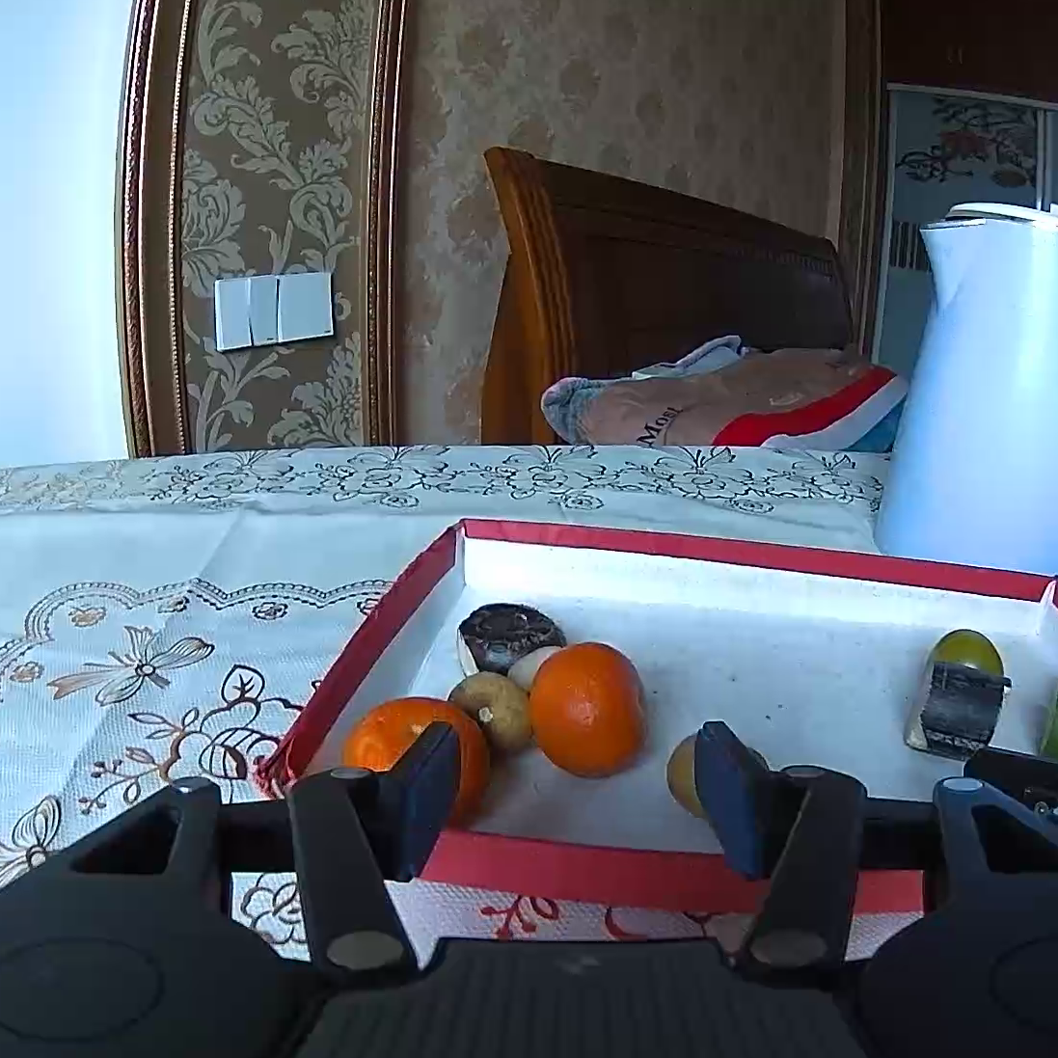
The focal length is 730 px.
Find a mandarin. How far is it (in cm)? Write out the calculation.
Position in the image: (587, 695)
Edge pixels: (580, 644), (593, 776)
Size in the image = √((593 - 580)² + (776 - 644)²) = 133 px
Real size ≈ 4.2 cm
Distance = focal length · real size / size in the image = 730 · 4.2 / 133 = 23.1 cm
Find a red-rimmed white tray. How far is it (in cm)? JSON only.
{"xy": [797, 647], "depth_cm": 31.4}
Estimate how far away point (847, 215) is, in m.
2.493
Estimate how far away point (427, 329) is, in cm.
110.9
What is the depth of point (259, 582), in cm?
34.7
